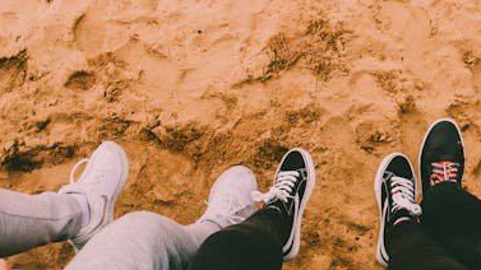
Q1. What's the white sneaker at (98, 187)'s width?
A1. I'd estimate 10.7 cm.

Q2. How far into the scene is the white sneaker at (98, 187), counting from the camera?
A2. The camera is 95.0 cm from the white sneaker at (98, 187).

